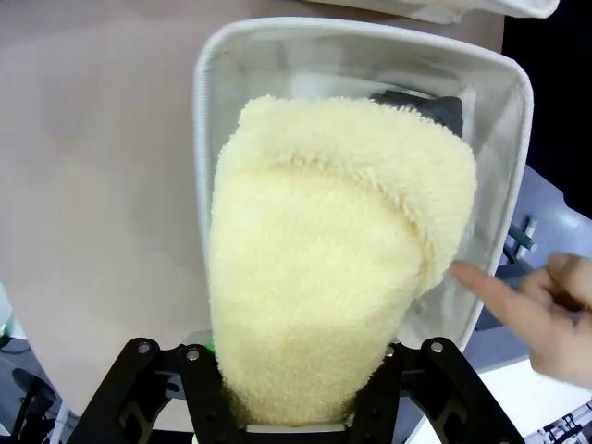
### how far past the yellow towel @ (333, 268) is the grey towel @ (427, 108), depth-wise
Give it in cm. Digits only.
14

### What's the depth of point (464, 301) in this frame in cm? Digits only.
27

### Does point (334, 81) lie farther from the camera than point (435, 56)? (yes/no)
yes

### Tell me the distance from the viewpoint to point (376, 150). Give it in cm. Digits only.
7

